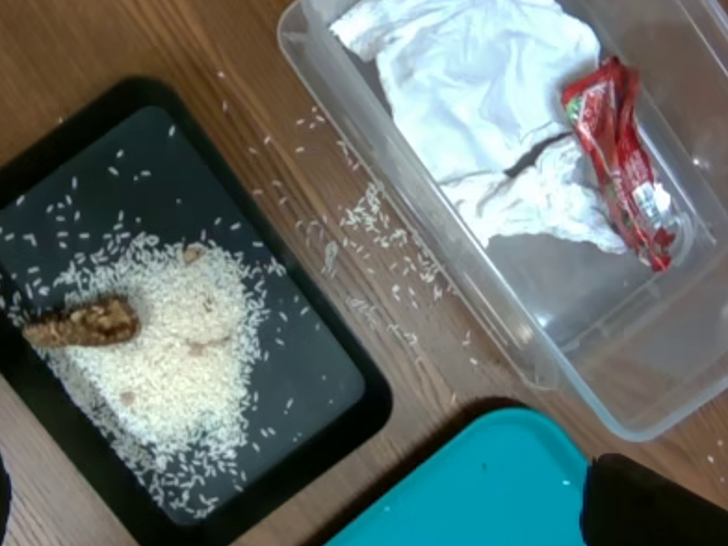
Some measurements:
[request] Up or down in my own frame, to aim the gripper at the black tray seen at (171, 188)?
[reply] It's down in the gripper's frame.
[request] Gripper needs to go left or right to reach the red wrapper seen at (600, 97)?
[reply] Right, judging by the image.
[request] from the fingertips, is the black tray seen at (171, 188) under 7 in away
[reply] no
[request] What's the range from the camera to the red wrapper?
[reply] Close to 15.0 in.
